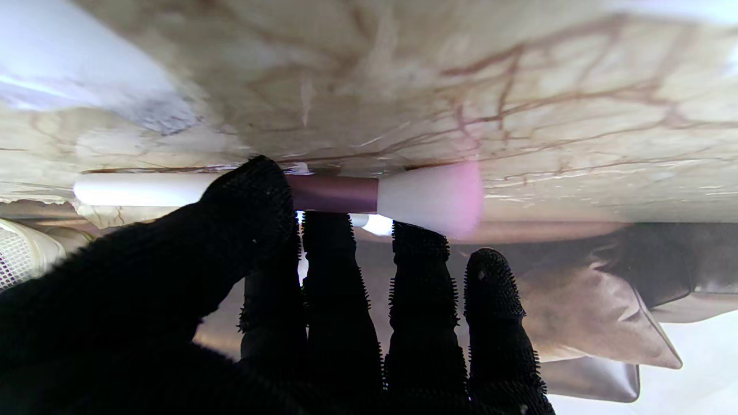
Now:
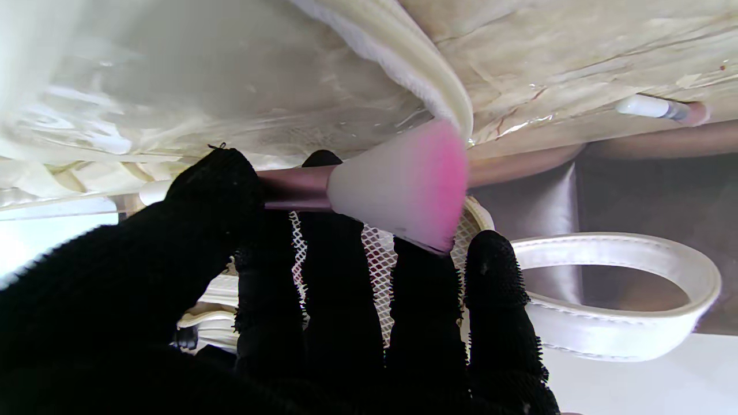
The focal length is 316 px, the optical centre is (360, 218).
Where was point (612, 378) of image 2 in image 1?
out of view
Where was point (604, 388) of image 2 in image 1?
out of view
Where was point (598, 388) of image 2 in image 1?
out of view
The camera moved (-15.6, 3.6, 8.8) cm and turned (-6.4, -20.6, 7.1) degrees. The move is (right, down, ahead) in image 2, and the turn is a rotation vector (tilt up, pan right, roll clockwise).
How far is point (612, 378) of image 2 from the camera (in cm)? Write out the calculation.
In image 1: out of view, so can't triangulate
Estimated depth ≈ 35.8 cm
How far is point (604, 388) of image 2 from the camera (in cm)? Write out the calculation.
In image 1: out of view, so can't triangulate
Estimated depth ≈ 36.1 cm
